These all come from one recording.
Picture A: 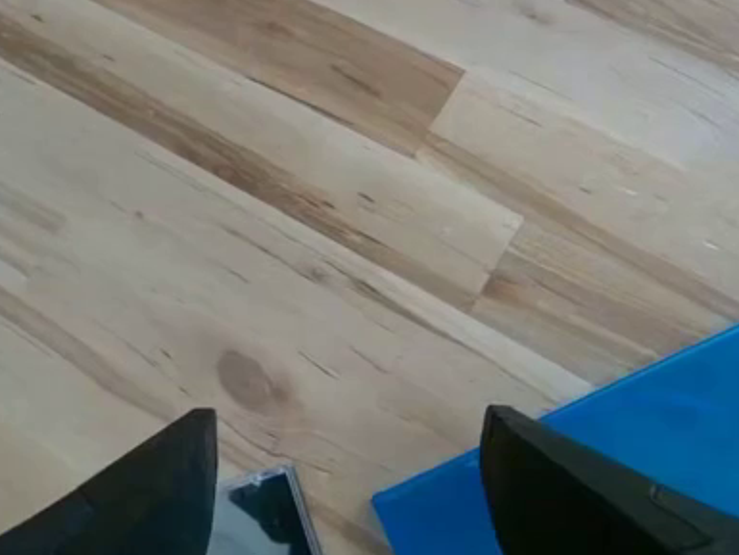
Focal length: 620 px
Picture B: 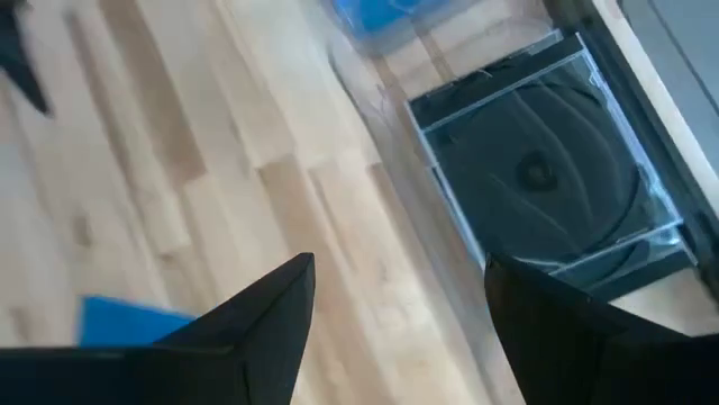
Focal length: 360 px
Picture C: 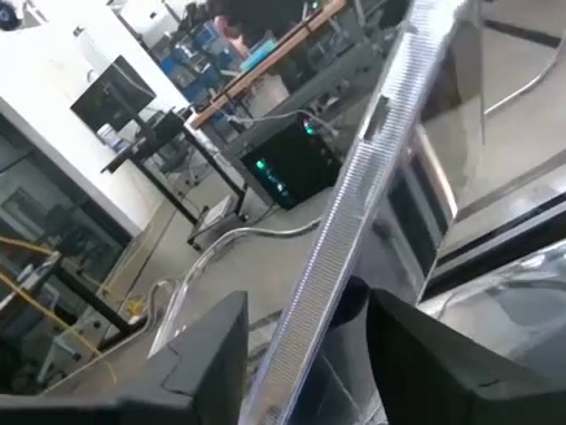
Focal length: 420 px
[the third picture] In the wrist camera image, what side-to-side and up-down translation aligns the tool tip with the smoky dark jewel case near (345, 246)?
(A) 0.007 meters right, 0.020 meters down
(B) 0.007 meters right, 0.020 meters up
(B) 0.007 meters right, 0.020 meters up
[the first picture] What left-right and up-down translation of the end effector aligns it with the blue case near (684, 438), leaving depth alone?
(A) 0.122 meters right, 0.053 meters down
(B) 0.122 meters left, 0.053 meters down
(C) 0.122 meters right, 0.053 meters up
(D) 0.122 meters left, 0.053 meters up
(A) 0.122 meters right, 0.053 meters down
